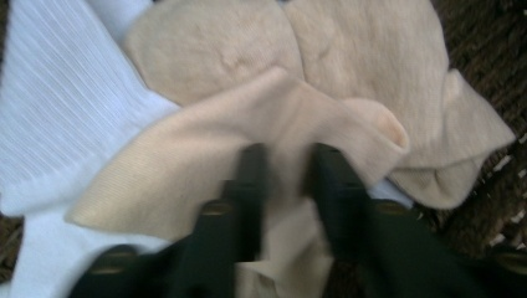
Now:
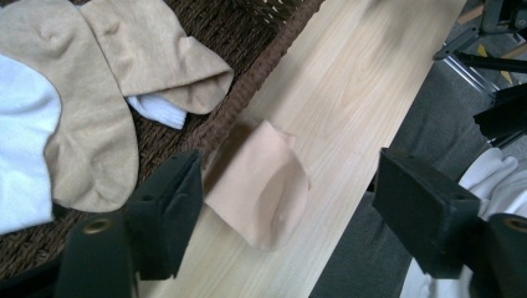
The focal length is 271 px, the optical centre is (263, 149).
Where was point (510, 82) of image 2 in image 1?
out of view
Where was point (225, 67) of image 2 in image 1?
[509, 135]
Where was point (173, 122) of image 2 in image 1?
hidden
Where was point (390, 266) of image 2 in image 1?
out of view
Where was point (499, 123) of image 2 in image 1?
out of view
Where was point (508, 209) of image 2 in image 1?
out of view
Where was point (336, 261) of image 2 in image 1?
out of view
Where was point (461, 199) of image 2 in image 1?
on the gripper
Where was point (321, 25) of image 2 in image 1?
out of view
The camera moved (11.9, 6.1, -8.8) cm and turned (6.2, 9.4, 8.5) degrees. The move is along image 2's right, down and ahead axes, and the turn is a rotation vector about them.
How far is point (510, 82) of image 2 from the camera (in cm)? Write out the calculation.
Same point in image 1: out of view, so can't triangulate
Depth: about 127.7 cm
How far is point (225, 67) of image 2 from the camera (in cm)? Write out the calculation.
Same point in image 1: (509, 135)
Lens distortion: small
With the camera's turn undone = (509, 135) rotated by (-6.2, -9.4, -8.5) degrees = (435, 135)
Shift in x = 435 - 225 = 210 px
Pixels from centre = 435 - 263 = 172 px
Depth = (focal length * move right - pixels from centre * move ahead) / shift = (271 * 11.9 - 172 * (-8.8)) / 210 = (3224.9 - (-1513.6)) / 210 = 4738.5 / 210 = 22.6 cm
